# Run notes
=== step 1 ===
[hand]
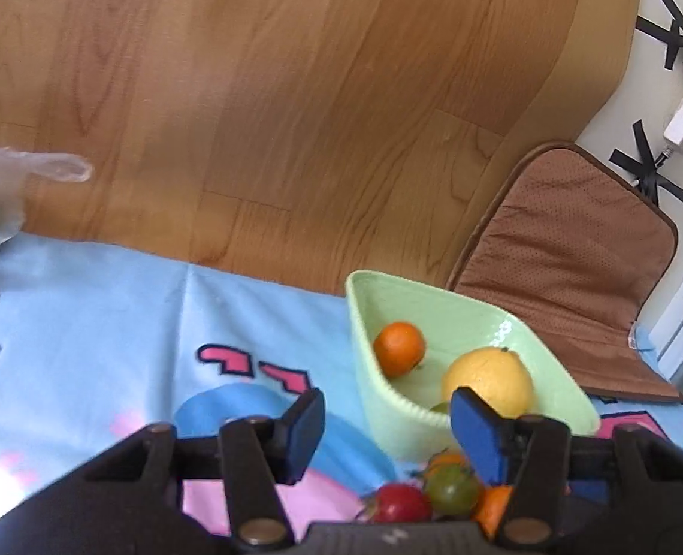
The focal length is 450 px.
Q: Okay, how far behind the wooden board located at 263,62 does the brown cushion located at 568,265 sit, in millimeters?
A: 166
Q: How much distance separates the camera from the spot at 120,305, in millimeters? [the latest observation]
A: 279
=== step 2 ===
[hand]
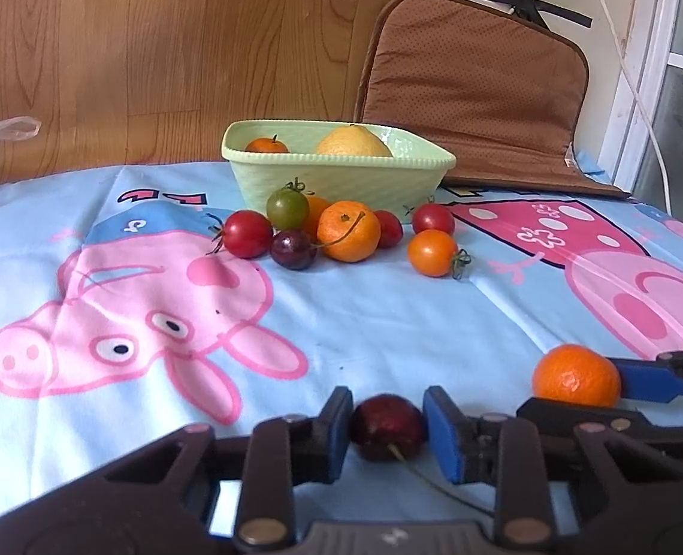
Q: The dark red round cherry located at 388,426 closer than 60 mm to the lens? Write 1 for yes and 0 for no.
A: 0
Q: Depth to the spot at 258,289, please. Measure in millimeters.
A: 233
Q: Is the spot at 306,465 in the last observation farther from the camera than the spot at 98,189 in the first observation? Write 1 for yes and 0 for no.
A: 0
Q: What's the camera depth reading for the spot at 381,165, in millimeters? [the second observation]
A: 286
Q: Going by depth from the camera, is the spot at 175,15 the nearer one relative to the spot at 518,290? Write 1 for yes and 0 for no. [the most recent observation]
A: 0
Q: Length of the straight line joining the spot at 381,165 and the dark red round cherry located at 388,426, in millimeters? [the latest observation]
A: 193
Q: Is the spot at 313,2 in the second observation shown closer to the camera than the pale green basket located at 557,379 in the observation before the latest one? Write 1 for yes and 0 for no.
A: 0
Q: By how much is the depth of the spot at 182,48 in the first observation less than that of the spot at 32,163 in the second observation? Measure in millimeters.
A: 88
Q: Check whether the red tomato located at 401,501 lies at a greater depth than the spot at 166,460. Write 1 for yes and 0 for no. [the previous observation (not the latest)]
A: 1
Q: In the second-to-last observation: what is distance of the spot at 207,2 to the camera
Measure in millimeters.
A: 302
